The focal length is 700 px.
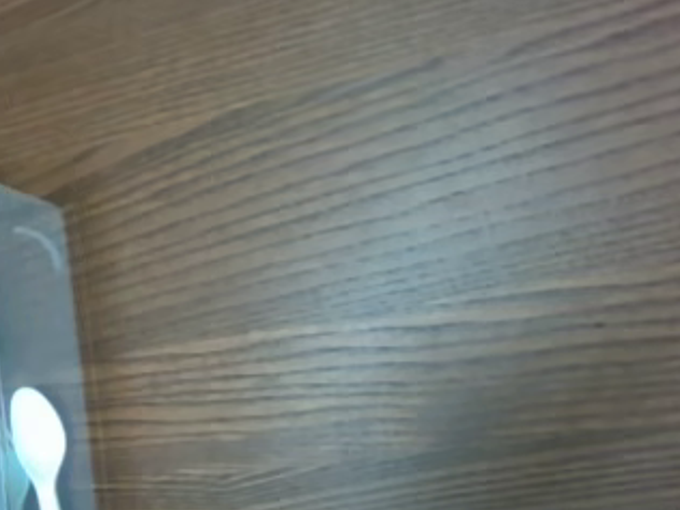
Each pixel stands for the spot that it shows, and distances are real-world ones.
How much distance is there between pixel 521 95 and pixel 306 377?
6.85 inches

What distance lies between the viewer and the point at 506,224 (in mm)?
347

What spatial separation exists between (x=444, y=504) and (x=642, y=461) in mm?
92

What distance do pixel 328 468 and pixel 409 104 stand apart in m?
0.19

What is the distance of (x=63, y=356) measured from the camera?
368 mm

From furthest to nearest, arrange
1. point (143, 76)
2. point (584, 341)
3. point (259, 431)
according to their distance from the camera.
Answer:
point (143, 76)
point (259, 431)
point (584, 341)

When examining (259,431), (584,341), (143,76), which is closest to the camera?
(584,341)

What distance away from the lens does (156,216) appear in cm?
38.0

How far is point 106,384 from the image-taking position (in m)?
0.38

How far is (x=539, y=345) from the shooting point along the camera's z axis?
1.112 feet

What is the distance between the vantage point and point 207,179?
1.236 feet

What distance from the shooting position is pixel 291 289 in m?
0.36

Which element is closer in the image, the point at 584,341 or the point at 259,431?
the point at 584,341

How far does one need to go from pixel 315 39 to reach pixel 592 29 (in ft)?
0.44

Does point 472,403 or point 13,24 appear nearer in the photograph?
point 472,403

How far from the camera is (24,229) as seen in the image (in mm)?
351

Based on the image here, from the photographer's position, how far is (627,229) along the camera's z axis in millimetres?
337

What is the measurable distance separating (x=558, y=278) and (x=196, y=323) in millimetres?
184

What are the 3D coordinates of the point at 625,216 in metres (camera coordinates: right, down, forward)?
(0.131, -0.017, 0.337)

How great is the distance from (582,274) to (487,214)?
0.05 metres

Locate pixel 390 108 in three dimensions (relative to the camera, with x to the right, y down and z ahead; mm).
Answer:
(24, -73, 362)

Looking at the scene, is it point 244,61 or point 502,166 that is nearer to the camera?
point 502,166

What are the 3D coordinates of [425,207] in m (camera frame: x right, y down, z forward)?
(0.041, -0.023, 0.354)
